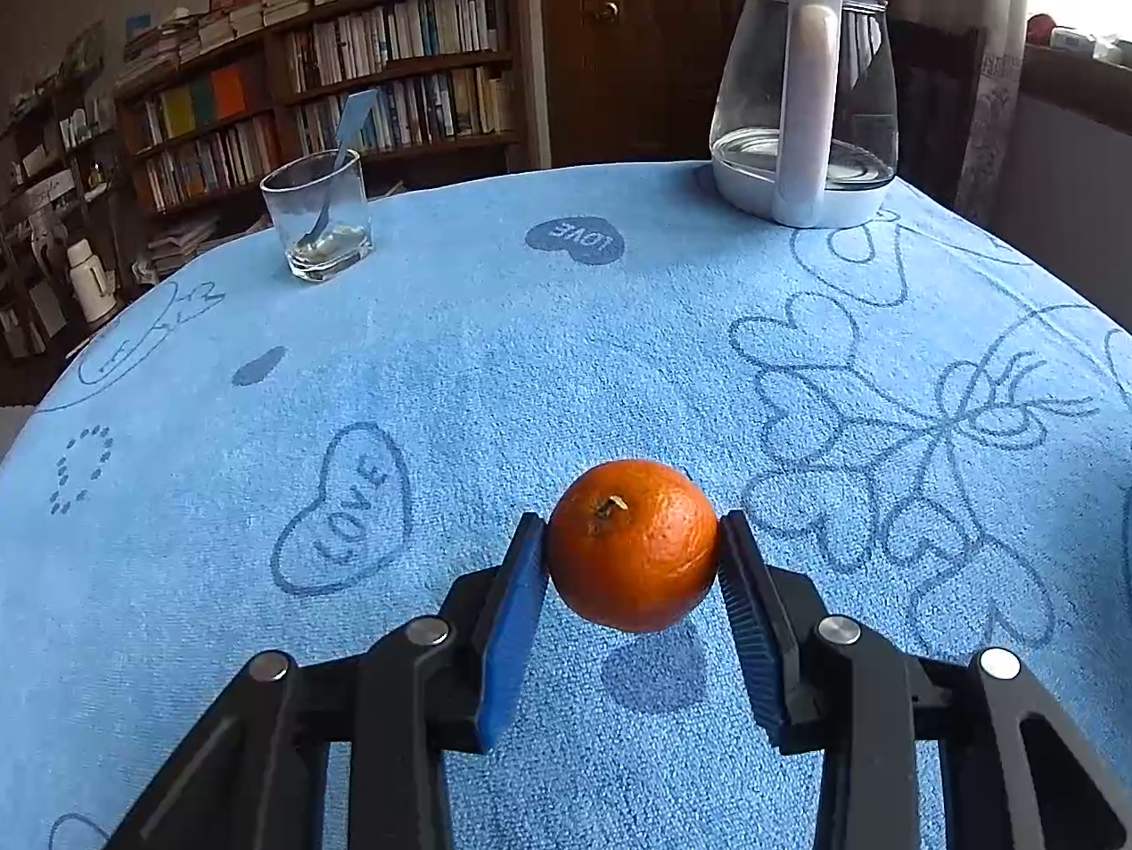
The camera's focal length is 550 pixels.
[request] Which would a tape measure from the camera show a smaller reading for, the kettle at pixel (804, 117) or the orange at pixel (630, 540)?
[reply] the orange
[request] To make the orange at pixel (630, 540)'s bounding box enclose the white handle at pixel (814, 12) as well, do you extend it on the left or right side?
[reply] right
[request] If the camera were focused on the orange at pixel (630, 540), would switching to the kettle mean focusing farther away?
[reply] yes
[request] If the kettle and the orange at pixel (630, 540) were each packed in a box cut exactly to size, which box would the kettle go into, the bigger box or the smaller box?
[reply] the bigger box
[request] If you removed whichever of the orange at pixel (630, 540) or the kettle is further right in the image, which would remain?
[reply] the orange
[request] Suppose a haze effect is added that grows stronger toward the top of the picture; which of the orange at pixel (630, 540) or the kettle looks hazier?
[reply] the kettle
